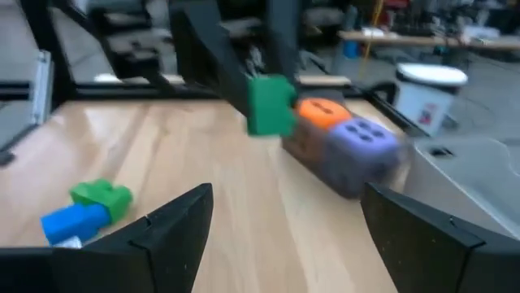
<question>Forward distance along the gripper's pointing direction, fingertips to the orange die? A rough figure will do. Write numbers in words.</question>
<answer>Three hundred eight millimetres.</answer>
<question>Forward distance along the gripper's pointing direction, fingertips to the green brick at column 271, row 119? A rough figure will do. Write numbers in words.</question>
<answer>Forty-six millimetres.</answer>
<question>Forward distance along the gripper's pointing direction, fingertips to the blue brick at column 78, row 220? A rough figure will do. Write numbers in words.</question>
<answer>One hundred thirty-one millimetres.</answer>
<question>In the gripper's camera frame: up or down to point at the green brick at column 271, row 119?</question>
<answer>Up.</answer>
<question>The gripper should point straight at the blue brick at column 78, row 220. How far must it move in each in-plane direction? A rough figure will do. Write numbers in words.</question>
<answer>Left two hundred one millimetres, down one hundred nine millimetres.</answer>
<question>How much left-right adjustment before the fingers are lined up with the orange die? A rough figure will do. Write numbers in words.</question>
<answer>Right eighty-four millimetres.</answer>
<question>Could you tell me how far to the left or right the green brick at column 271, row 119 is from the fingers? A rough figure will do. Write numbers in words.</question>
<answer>Left five millimetres.</answer>
